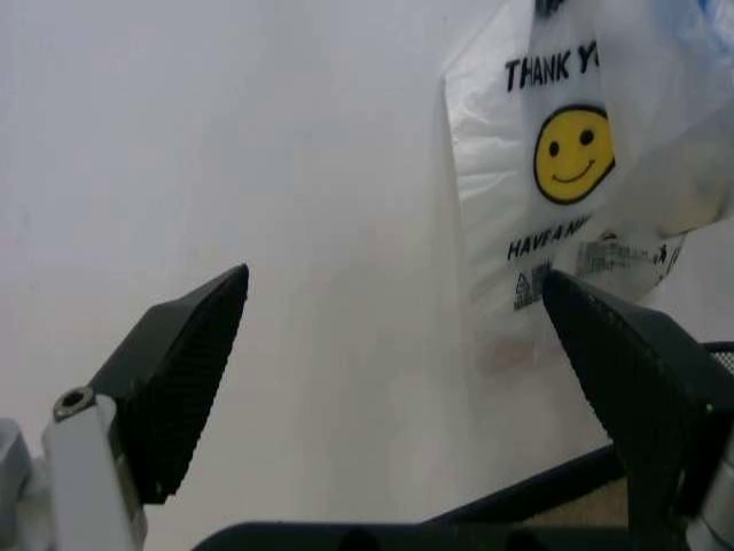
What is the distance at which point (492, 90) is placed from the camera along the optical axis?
0.414 metres

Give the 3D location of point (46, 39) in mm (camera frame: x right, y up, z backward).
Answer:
(-307, 173, -357)

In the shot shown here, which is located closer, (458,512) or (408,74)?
(408,74)

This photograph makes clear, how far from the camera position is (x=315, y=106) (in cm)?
41.1

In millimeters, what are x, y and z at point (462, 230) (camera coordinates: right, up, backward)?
(117, 43, -443)

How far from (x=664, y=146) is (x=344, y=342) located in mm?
465

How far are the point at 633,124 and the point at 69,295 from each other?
2.238 feet

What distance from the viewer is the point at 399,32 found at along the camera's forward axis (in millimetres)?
411

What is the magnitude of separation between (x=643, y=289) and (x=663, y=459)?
0.554 m

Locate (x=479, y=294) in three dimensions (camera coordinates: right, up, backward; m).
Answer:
(0.143, -0.015, -0.462)

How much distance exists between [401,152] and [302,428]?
291 millimetres

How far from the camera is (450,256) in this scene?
0.471 metres

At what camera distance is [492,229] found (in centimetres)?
44.6

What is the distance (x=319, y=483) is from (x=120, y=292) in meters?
0.304

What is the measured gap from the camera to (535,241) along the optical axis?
1.514ft

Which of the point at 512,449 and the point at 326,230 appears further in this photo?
the point at 512,449

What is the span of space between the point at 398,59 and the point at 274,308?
0.848 ft

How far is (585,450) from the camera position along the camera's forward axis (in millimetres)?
578

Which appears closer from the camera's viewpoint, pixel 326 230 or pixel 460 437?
pixel 326 230

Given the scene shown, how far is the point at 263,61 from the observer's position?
393 mm

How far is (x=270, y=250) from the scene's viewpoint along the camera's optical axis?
43.4cm
